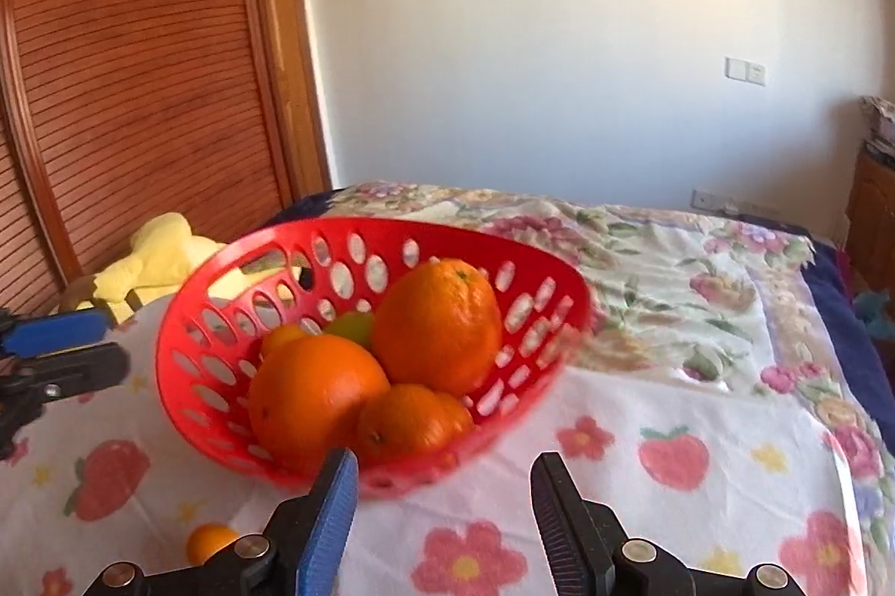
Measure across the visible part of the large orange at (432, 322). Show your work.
True size ≈ 7.4 cm
Opposite edges: (376, 311), (501, 337)
Apparent size = √((501 - 376)² + (337 - 311)²) = 128 px
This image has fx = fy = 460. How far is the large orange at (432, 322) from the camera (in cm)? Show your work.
Depth = focal length × true size / apparent size = 460 × 7.4 / 128 = 26.6 cm
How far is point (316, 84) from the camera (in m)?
2.00
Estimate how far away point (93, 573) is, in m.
0.20
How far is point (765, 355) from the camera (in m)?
0.70
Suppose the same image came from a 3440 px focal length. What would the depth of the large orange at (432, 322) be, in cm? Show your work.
Depth = focal length × true size / apparent size = 3440 × 7.4 / 128 = 198.9 cm
